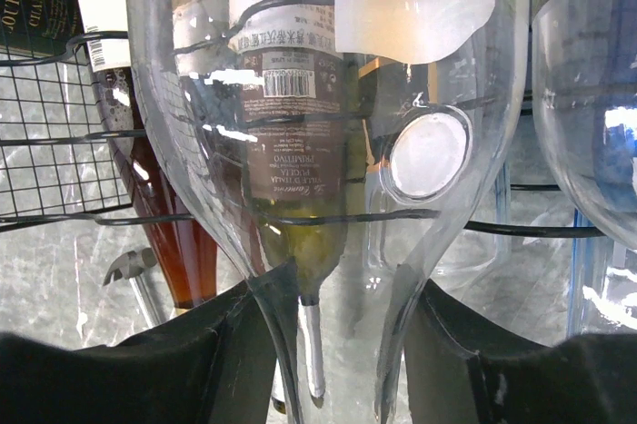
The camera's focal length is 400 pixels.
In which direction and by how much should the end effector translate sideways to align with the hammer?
Close to 19.0 cm to the left.
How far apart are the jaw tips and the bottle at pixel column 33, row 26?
27.4 cm away.
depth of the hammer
The hammer sits about 34.4 cm away.
